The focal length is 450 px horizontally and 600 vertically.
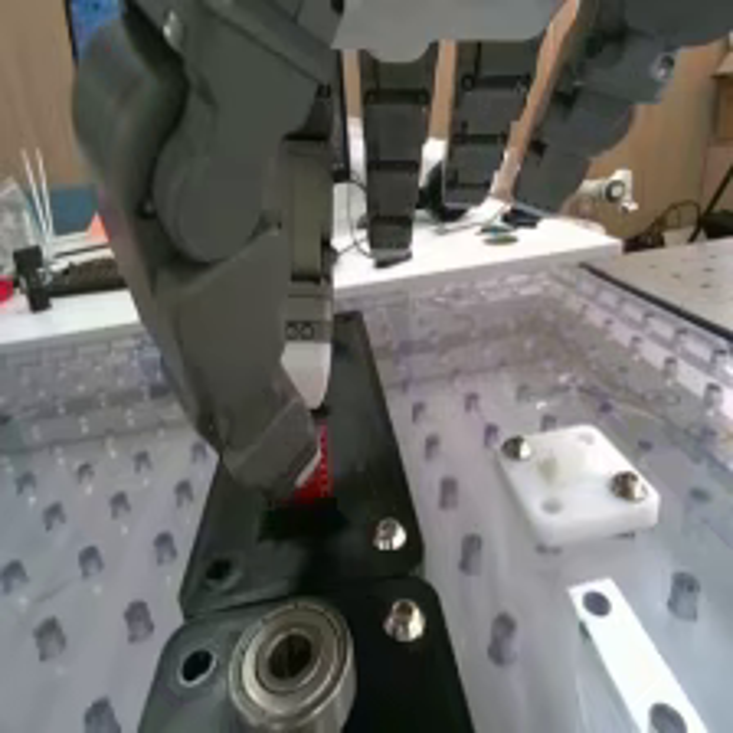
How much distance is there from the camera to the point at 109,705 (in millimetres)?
108

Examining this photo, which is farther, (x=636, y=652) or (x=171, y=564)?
(x=171, y=564)

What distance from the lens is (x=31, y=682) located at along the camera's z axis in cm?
11.5

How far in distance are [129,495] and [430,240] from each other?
68.6 cm

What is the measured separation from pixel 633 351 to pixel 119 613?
0.776 ft

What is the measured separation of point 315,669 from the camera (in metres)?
0.08

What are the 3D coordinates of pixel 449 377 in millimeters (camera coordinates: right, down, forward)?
(39, 5, 226)

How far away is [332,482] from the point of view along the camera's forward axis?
0.501 ft

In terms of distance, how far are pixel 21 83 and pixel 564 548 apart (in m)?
3.02

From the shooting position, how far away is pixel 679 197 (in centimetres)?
263.9

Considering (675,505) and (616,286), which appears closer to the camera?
(675,505)

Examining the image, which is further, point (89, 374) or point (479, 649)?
point (89, 374)

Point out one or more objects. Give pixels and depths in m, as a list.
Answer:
- black plate (364, 427): 0.179 m

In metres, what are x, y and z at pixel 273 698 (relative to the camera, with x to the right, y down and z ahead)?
(-0.017, 0.044, 0.078)

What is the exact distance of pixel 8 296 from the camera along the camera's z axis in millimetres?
799

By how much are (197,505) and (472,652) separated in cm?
10.7

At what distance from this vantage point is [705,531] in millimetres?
130

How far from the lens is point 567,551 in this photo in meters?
0.13
